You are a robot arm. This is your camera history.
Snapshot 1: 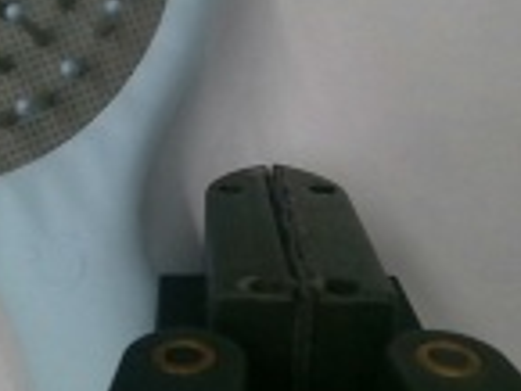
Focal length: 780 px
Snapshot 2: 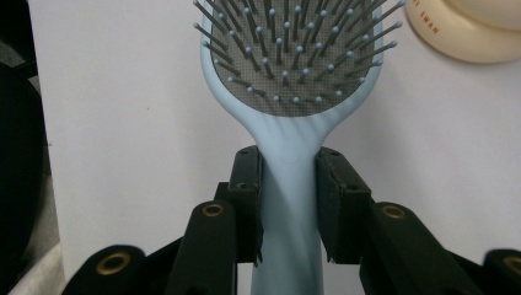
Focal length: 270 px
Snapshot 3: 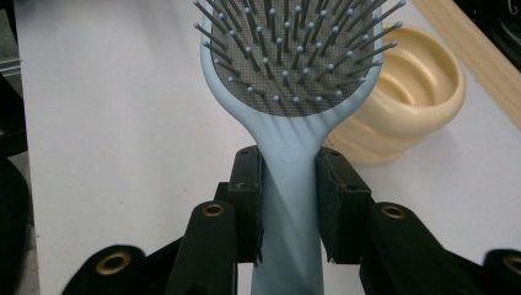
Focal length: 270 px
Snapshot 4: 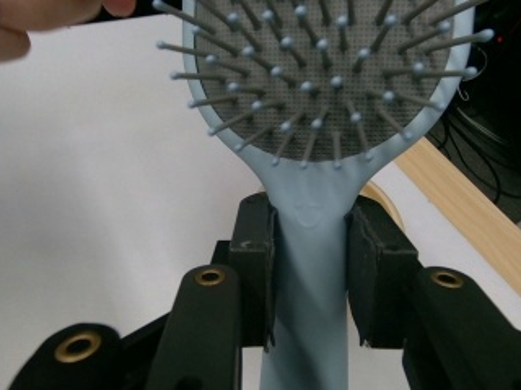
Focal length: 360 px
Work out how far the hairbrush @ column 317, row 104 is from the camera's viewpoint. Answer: About 8.8 centimeters.
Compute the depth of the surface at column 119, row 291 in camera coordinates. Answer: About 26.8 centimeters.
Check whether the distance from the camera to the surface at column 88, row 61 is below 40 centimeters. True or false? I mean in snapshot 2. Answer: True.
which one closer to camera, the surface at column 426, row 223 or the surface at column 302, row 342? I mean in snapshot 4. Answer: The surface at column 302, row 342.
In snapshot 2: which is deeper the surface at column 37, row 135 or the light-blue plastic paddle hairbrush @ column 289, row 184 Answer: The surface at column 37, row 135.
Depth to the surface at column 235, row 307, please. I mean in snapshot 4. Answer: About 6.1 centimeters.
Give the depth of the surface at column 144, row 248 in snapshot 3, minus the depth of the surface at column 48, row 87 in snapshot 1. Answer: 13.8 centimeters.
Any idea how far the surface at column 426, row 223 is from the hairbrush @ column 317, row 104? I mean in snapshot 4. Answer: About 30.6 centimeters.
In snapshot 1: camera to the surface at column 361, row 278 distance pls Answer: About 7.9 centimeters.
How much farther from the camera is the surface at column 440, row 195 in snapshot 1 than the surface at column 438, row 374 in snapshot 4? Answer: 6.0 centimeters.
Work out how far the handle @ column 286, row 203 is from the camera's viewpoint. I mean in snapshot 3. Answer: About 8.8 centimeters.
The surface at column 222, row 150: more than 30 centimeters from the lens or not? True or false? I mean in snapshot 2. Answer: False.
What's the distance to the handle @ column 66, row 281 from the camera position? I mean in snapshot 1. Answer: About 9.1 centimeters.
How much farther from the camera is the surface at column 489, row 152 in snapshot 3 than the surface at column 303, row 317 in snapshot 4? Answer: 20.2 centimeters.
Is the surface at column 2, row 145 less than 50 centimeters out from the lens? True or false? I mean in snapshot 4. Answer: True.
